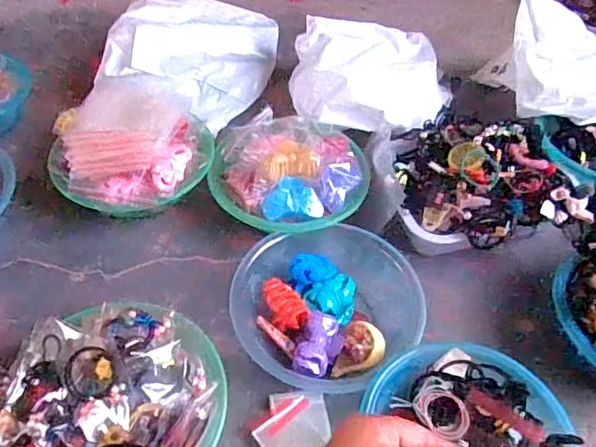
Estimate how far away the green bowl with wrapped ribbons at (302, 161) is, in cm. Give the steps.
Edges: (206, 174), (370, 173)
Physical span ≈ 24.8 cm
Span in the image = √((370 - 206)² + (174 - 173)²) = 164 px
Focal length ≈ 540 px
Depth = focal length · physical span / span in the image = 540 · 24.8 / 164 = 81.7 cm
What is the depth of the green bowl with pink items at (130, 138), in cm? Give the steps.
Edges: (48, 154), (214, 153)
Physical span ≈ 25.1 cm
Span in the image = √((214 - 48)² + (154 - 153)²) = 166 px
Depth = focal length · physical span / span in the image = 540 · 25.1 / 166 = 81.7 cm
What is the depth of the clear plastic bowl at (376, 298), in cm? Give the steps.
Edges: (228, 308), (427, 308)
Physical span ≈ 26.0 cm
Span in the image = 427 - 228 = 199 px
Depth = focal length · physical span / span in the image = 540 · 26.0 / 199 = 70.6 cm
